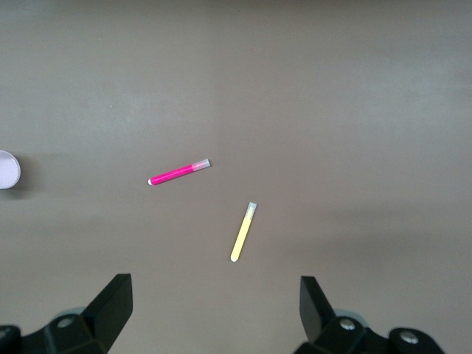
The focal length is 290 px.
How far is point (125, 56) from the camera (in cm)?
57.7
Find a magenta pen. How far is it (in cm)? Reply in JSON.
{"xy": [186, 169], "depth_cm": 59.5}
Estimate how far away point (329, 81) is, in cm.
57.5
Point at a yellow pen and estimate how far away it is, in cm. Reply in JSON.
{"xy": [251, 208], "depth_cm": 60.3}
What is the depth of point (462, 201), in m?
0.595
